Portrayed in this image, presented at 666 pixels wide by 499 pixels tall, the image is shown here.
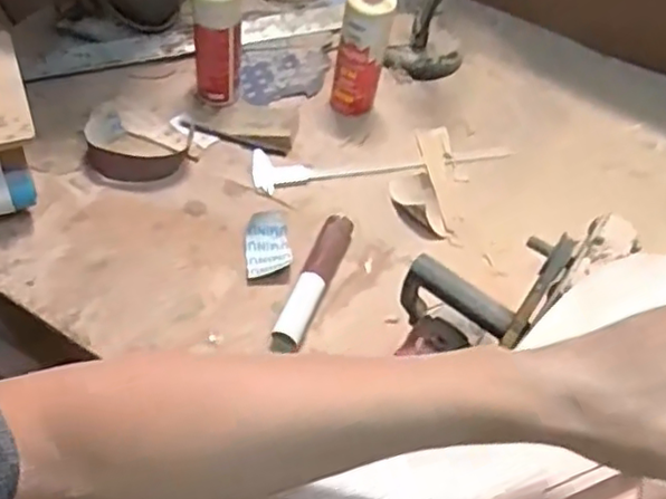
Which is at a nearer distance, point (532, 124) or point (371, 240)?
point (371, 240)

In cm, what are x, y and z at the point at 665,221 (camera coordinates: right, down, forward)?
(43.6, -3.7, 97.5)

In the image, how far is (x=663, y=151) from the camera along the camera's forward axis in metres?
1.072

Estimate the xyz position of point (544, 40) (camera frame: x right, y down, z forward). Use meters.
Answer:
(0.350, -0.349, 1.214)

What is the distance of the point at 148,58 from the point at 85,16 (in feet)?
0.369

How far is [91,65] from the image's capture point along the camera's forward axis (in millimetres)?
1028

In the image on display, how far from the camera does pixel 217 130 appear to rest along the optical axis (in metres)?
0.991

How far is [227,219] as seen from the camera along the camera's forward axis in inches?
35.75

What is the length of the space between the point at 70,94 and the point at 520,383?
2.873 feet

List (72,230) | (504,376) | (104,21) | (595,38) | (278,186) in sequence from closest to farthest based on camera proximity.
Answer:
(504,376) < (72,230) < (278,186) < (104,21) < (595,38)

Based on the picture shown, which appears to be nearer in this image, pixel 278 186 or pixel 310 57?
pixel 278 186

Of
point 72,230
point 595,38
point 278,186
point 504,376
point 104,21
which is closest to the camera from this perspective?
point 504,376

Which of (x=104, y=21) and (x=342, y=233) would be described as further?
(x=104, y=21)

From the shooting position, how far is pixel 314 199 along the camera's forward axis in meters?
0.952

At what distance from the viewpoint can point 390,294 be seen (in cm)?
86.0

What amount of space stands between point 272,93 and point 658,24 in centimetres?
58.5

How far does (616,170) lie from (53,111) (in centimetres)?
81.2

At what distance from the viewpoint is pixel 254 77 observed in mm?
1064

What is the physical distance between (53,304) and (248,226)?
25.7 centimetres

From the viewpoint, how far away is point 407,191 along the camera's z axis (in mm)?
980

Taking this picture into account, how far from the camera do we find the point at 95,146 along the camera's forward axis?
0.905m

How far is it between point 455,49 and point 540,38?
163 millimetres

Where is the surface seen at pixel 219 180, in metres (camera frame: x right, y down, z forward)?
(-0.156, -0.094, 0.948)
